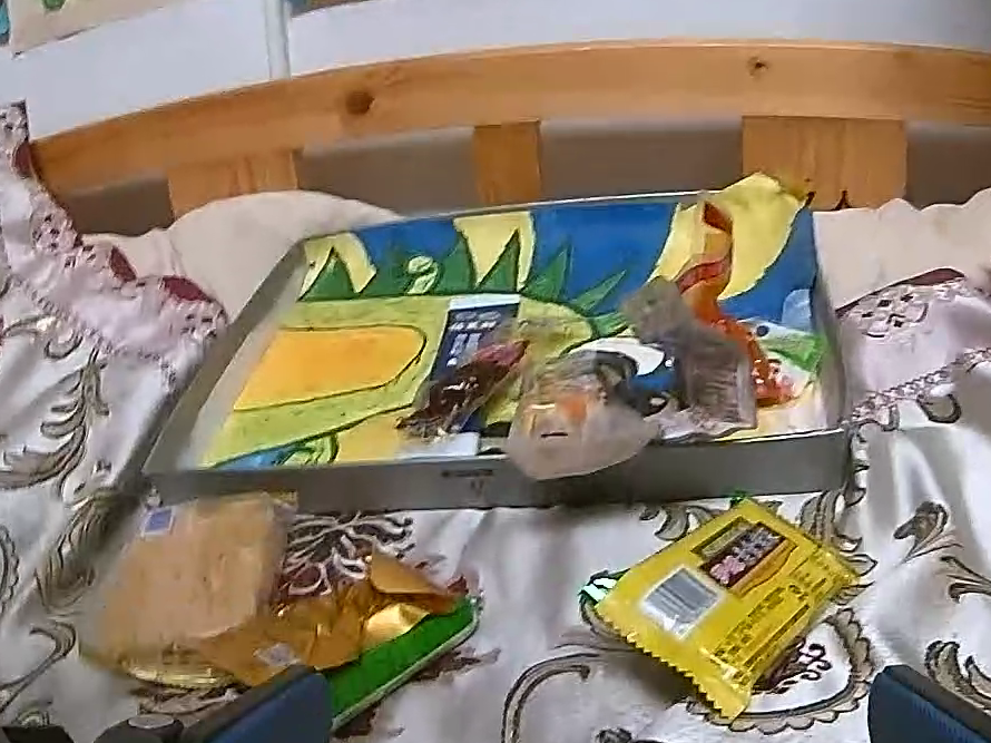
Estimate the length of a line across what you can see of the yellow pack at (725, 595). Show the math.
Physical span ~ 5.2 cm
Endpoints: (667, 546), (790, 650)
Apparent span = sqrt((790 - 667)**2 + (650 - 546)**2) = 161 px
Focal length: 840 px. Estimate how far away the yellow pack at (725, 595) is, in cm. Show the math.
Distance from the camera = focal length * physical span / apparent span = 840 * 5.2 / 161 = 27.1 cm
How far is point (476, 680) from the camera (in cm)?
28.8
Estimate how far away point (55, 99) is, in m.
0.608
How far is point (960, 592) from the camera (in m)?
0.267
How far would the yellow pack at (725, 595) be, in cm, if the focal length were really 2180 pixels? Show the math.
Distance from the camera = focal length * physical span / apparent span = 2180 * 5.2 / 161 = 70.4 cm
